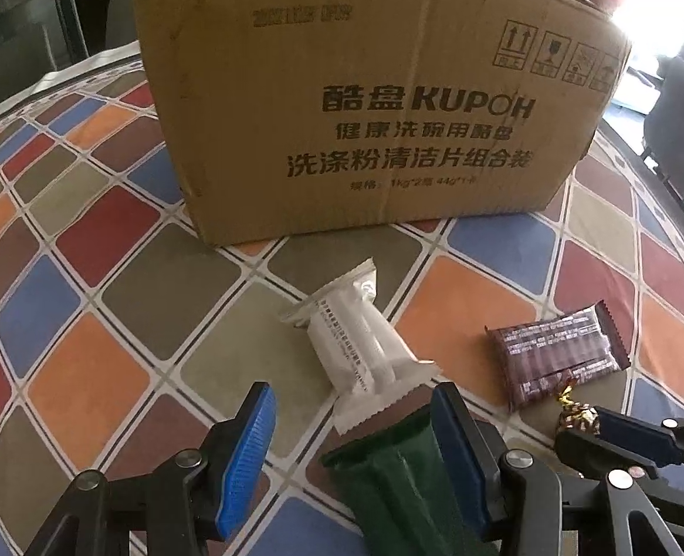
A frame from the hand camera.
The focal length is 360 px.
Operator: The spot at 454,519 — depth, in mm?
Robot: 117 mm
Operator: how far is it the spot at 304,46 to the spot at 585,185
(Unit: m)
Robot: 0.270 m
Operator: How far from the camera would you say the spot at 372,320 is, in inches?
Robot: 5.6 in
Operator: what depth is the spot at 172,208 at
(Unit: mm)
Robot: 216 mm
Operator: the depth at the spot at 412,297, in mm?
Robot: 186 mm
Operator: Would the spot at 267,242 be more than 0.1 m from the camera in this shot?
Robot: yes
